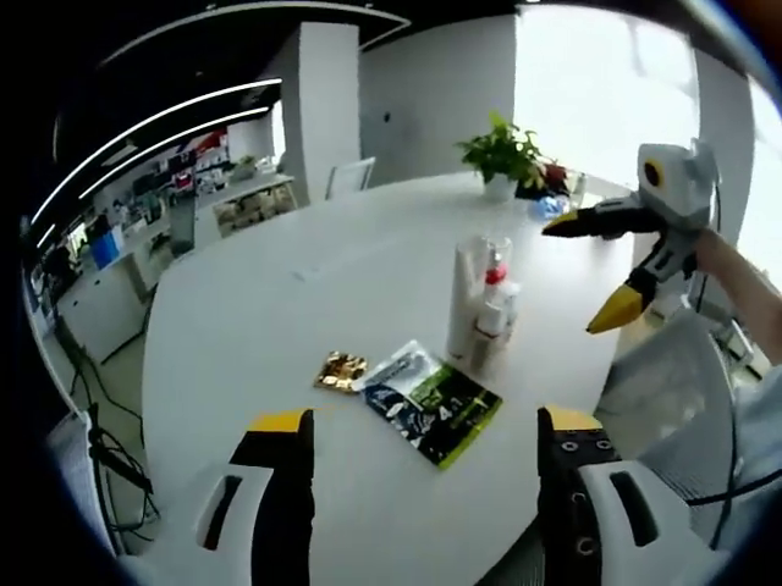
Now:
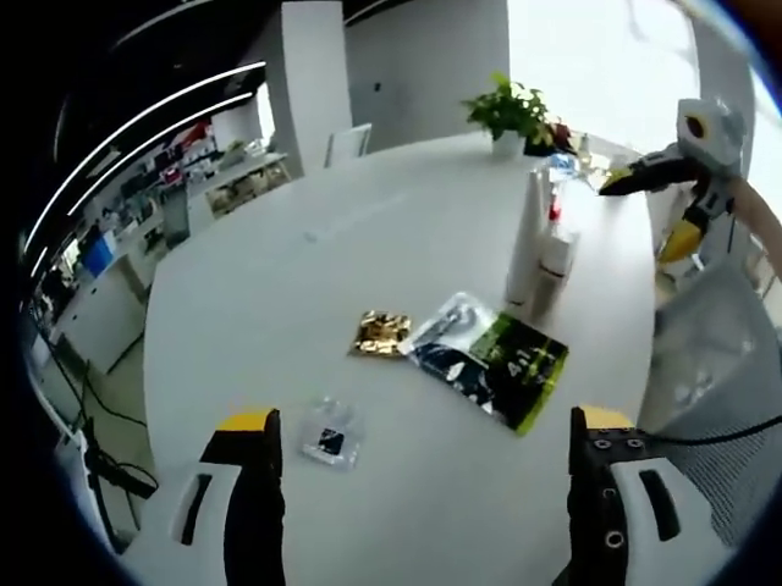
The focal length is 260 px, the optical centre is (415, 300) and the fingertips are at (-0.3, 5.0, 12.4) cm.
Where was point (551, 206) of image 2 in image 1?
[491, 271]
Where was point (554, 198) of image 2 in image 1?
[496, 262]
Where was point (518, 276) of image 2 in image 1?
[456, 334]
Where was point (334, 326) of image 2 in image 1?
[302, 361]
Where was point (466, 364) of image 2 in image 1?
[404, 405]
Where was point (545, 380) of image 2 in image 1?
[473, 425]
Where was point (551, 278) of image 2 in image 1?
[484, 339]
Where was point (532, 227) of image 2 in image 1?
[462, 295]
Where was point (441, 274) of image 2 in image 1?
[408, 322]
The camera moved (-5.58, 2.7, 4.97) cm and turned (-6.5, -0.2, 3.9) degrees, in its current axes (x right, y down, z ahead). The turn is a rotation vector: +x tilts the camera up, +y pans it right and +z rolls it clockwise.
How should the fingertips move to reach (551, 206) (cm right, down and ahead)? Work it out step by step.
Match in image 1: (491, 271)
Lens distortion: too large to triangulate
Estimated depth ≈ 23.4 cm
Right of the camera ≈ 14.3 cm
Down from the camera ≈ -9.9 cm
Offset = (right, down, depth) − fingertips = (14.3, -9.9, 23.4) − (-0.3, 5.0, 12.4) = (14.6, -14.9, 11.0) cm
Would closing now pinch that exact spot? no
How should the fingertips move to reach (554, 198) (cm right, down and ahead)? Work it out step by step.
Match in image 1: (496, 262)
Lens distortion: too large to triangulate
Estimated depth ≈ 23.1 cm
Right of the camera ≈ 14.6 cm
Down from the camera ≈ -10.8 cm
Offset = (right, down, depth) − fingertips = (14.6, -10.8, 23.1) − (-0.3, 5.0, 12.4) = (14.9, -15.8, 10.7) cm
Would closing now pinch that exact spot? no
